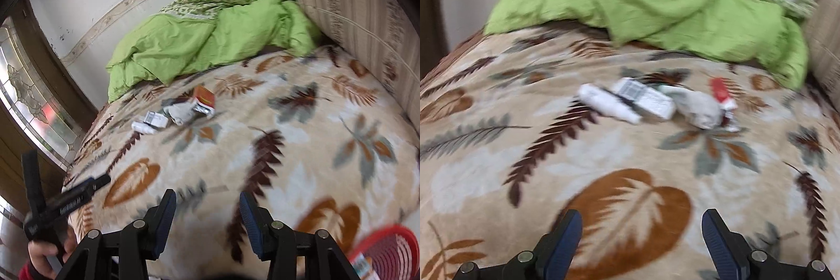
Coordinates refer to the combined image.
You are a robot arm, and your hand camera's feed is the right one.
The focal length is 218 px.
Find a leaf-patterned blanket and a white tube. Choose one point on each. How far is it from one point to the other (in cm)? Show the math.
Leaf-patterned blanket: pixel (629, 203), depth ~ 22.0 cm
White tube: pixel (605, 104), depth ~ 30.2 cm
Offset in the image plane ~ 12.9 cm
Depth offset = 30.2 - 22.0 = 8.2 cm
Total distance = sqrt(offset in the image plane**2 + depth offset**2) = sqrt(12.9**2 + 8.2**2) = 15.3 cm
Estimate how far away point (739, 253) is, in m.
0.077
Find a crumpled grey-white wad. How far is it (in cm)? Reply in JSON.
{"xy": [700, 111], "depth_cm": 29.5}
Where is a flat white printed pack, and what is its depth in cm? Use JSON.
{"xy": [643, 97], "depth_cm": 30.8}
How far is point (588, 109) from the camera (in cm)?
31.5
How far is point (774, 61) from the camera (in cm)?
61.8
